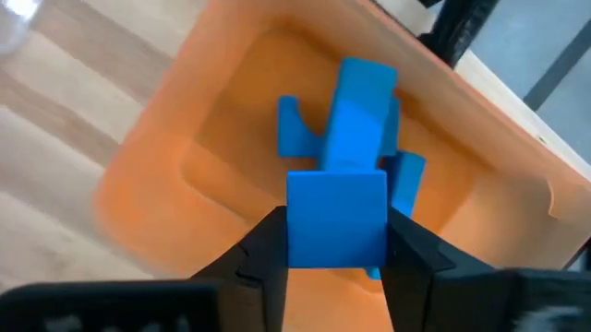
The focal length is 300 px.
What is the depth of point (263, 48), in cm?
16.9
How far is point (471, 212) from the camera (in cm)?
20.0
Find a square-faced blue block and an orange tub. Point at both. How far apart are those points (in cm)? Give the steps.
Square-faced blue block: at (337, 201), depth ~ 9.1 cm
Orange tub: at (194, 183), depth ~ 18.1 cm
Gap in the image plane ~ 7.6 cm
Depth gap = 18.1 - 9.1 = 9.0 cm
Total distance = sqrt(gap in the image plane**2 + depth gap**2) = sqrt(7.6**2 + 9.0**2) = 11.8 cm
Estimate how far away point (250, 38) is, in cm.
16.6
